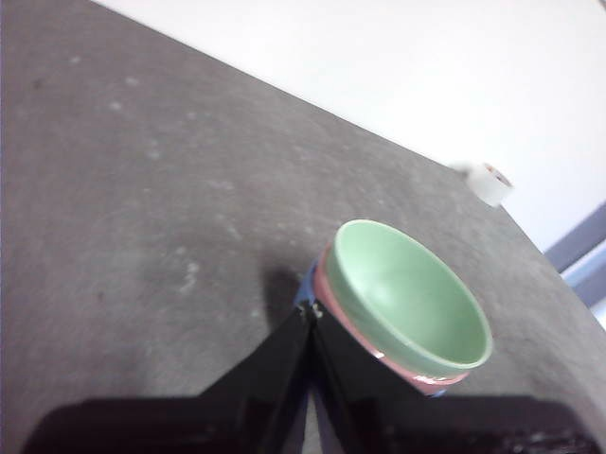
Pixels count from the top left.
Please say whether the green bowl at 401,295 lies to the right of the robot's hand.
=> yes
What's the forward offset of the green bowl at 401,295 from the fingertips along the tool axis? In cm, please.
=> 25.3
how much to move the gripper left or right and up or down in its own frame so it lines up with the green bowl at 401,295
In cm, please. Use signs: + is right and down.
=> [8.8, 13.6]
